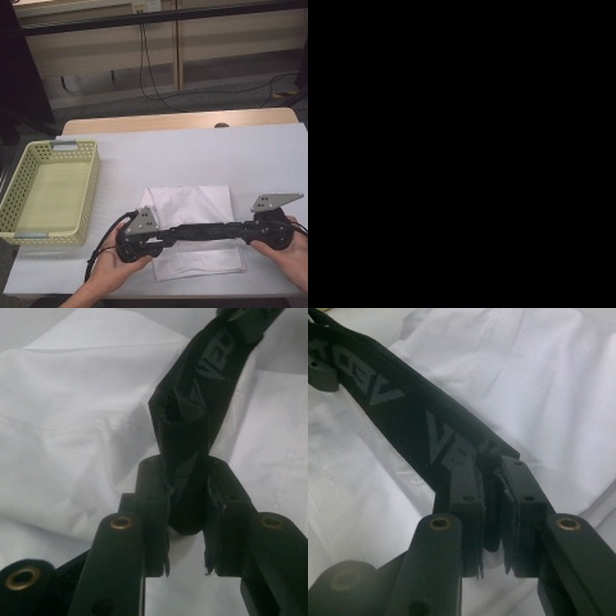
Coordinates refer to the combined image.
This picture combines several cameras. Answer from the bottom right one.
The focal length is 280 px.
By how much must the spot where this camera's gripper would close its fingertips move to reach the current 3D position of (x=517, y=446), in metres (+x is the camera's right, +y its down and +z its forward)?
(0.025, -0.018, 0.057)

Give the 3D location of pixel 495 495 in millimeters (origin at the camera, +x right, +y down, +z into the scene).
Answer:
(12, 12, 95)

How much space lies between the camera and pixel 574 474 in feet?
0.499

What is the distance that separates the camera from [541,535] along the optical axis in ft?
0.237

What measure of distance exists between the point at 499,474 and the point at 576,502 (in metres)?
0.069

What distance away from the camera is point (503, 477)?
0.091m

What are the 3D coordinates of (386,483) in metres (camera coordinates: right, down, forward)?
(-0.047, 0.013, 0.176)

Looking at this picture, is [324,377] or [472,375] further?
[472,375]

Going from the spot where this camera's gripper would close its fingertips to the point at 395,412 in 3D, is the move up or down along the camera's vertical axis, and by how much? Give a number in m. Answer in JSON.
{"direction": "up", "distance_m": 0.036}

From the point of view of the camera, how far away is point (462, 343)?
0.237 meters

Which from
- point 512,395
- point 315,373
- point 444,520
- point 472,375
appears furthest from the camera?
point 472,375

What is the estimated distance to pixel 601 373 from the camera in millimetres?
185

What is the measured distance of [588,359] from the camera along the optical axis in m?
0.195

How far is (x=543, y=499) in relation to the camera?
7.4 centimetres

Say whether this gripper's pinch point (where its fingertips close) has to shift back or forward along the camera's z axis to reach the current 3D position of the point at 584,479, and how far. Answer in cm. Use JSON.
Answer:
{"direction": "forward", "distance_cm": 3.7}

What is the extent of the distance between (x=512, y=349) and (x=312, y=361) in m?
0.143

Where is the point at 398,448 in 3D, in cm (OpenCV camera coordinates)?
(-3.7, -0.8, 16.5)

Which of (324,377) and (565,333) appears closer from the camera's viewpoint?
(324,377)

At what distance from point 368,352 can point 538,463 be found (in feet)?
0.373

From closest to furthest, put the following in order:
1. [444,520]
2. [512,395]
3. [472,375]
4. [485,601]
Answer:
[444,520], [485,601], [512,395], [472,375]

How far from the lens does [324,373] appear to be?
0.523 feet

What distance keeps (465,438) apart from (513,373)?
0.110 m

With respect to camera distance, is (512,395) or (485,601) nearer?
(485,601)

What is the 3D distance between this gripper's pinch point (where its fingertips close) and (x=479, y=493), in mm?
31

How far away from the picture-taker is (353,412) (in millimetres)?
218

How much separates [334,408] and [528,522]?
0.204m
